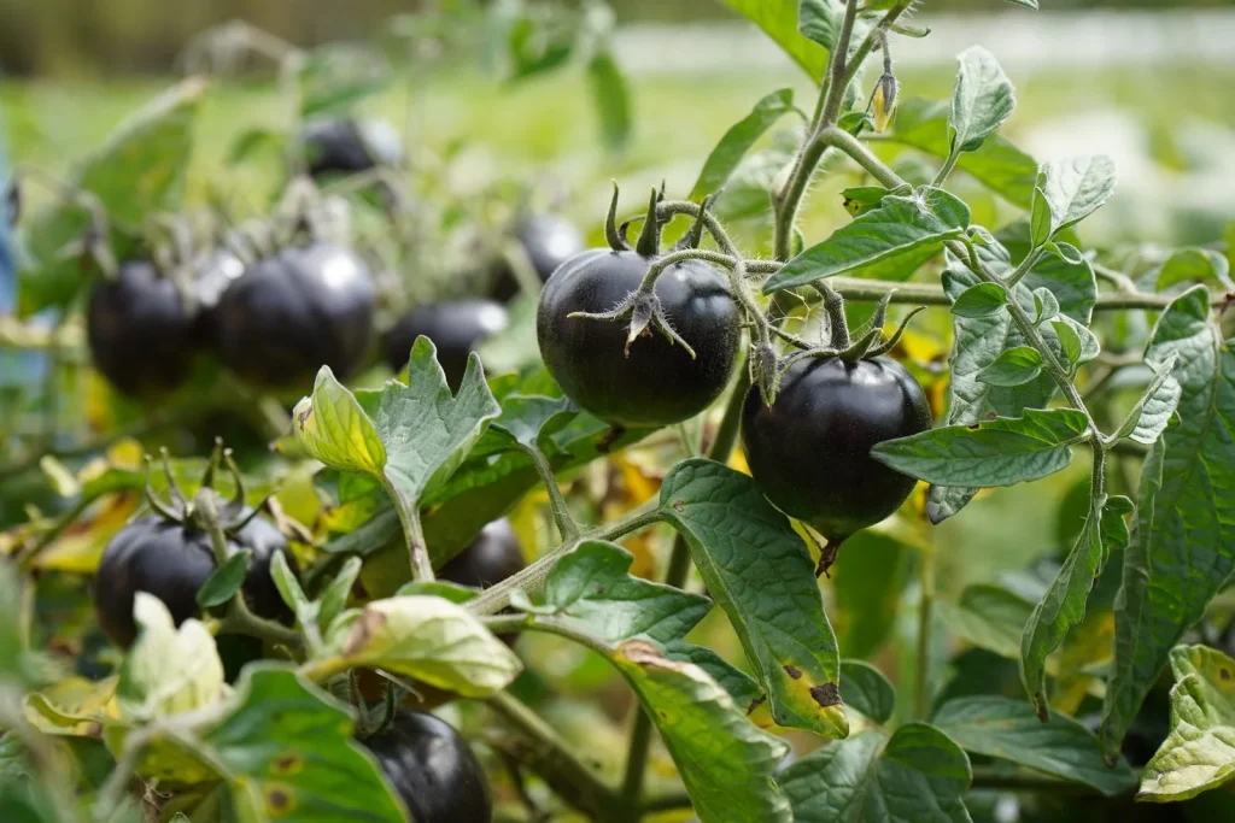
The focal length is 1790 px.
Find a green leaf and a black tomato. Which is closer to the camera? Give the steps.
Green leaf: at (760, 589), depth: about 44.3 cm
Black tomato: at (181, 571), depth: about 48.9 cm
Compare the depths: 44.3 < 48.9
Answer: green leaf
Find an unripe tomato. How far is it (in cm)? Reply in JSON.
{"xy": [650, 356], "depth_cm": 44.0}
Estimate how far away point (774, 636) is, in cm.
44.0
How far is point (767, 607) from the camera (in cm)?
44.2
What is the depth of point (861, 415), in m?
0.433
